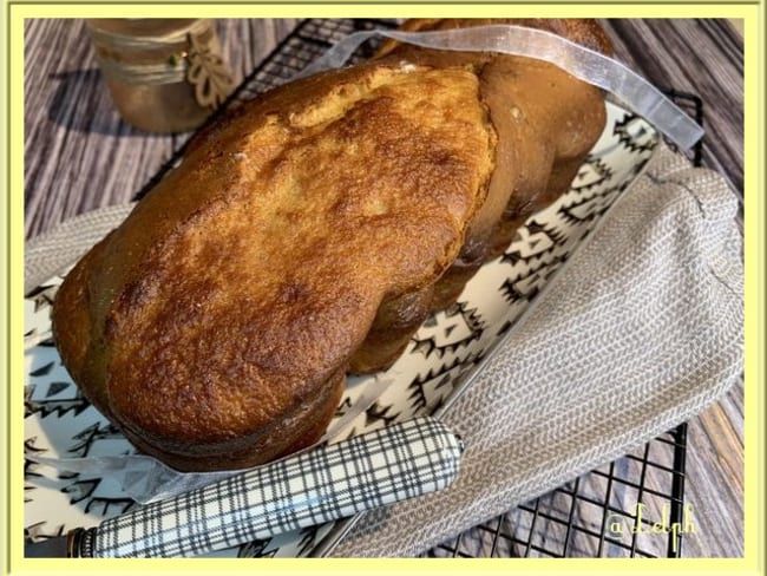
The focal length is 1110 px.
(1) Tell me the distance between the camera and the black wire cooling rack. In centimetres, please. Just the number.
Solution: 50.1
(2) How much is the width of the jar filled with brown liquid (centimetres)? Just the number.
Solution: 8.8
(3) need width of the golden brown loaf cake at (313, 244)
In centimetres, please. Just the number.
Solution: 11.7
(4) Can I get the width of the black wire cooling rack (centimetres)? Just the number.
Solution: 27.9
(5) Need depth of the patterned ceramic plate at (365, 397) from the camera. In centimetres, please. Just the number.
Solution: 49.2
